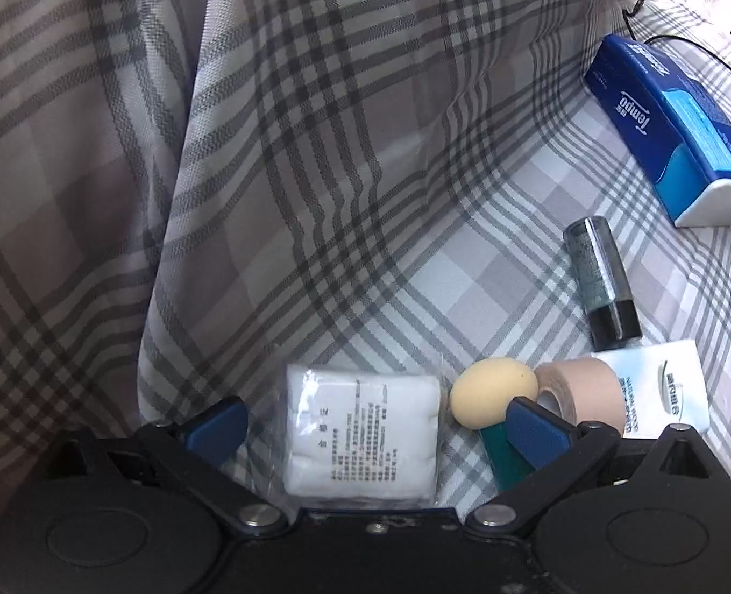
Has the checked cloth at pixel (423, 206) got more than 10 inches of space between it and the camera?
no
which one closer to camera, the surface at (559, 44) or the tape roll at pixel (579, 397)? Reply in plain English.
The nearer to the camera, of the surface at (559, 44) and the tape roll at pixel (579, 397), is the tape roll at pixel (579, 397).
how far away is the beige sponge at pixel (492, 391) from the camera in this shot
(Unit: inches) Reply in plain English.
The distance from the camera to the beige sponge at pixel (492, 391) is 5.8 inches.
Do you think the surface at (666, 140) or the white cotton pack at pixel (360, 435) is closer to the camera? Reply in plain English.
Of the white cotton pack at pixel (360, 435) and the surface at (666, 140), the one nearer the lens is the white cotton pack at pixel (360, 435).
Nearer to camera: the surface at (320, 261), or the surface at (292, 160)? Reply in plain English.
Of the surface at (320, 261) and the surface at (292, 160), the lower depth value goes to the surface at (292, 160).
Farther one, the surface at (617, 330) or the surface at (228, 112)? Reply in plain English.
Between the surface at (617, 330) and the surface at (228, 112), the object deeper in the scene is the surface at (617, 330).
Checking: how far is the surface at (657, 329) from my camera right now, in inches? Reply in plain English.
Seen from the camera, the surface at (657, 329) lies at a depth of 7.3 inches.
